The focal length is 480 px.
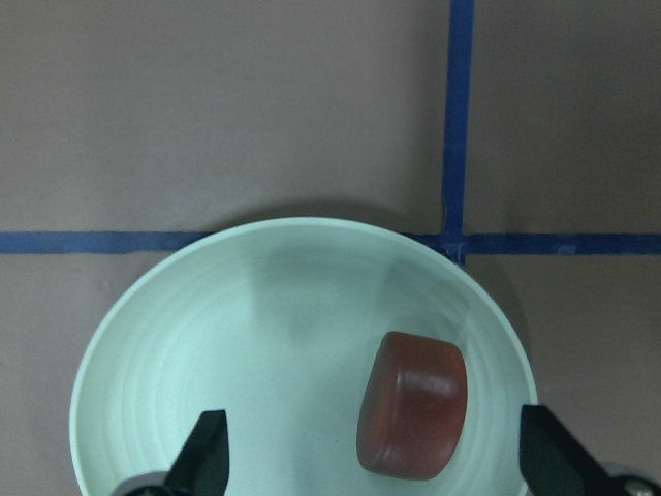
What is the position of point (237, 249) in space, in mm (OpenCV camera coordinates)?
(-39, 0, 194)

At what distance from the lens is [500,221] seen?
0.214 m

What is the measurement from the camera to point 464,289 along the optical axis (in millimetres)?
194

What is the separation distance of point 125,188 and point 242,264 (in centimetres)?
6.1

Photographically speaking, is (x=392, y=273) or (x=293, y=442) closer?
(x=392, y=273)

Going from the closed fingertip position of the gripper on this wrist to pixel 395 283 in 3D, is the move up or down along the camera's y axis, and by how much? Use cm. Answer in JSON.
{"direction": "up", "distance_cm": 4.3}

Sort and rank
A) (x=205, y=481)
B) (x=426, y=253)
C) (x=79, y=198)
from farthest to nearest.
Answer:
(x=79, y=198) → (x=426, y=253) → (x=205, y=481)

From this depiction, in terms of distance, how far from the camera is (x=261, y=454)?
22.7 centimetres

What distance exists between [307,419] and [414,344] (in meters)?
0.067

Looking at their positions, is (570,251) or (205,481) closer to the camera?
(205,481)

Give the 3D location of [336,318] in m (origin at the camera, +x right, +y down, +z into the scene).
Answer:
(0.001, 0.031, 0.217)

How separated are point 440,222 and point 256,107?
0.094 metres

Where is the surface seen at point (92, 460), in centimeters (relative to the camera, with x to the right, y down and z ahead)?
(-10.3, 9.0, 20.4)

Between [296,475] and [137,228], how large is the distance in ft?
0.453

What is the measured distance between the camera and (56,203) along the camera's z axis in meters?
0.208

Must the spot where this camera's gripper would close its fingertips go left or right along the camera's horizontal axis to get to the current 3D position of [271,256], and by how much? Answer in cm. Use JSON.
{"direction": "left", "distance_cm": 3.9}

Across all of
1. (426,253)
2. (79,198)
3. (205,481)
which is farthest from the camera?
(79,198)

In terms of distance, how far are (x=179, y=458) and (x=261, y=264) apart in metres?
0.098

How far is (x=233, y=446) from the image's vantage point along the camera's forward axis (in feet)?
0.733

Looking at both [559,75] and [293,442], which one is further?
[293,442]

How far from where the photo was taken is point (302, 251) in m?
0.203

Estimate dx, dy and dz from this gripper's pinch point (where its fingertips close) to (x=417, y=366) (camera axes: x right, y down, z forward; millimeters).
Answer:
(21, -11, 30)

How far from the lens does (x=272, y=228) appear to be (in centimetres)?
18.6

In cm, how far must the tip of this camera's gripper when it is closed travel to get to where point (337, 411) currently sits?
6.9

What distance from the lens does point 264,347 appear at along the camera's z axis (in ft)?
0.716

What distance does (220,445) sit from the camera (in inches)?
5.39
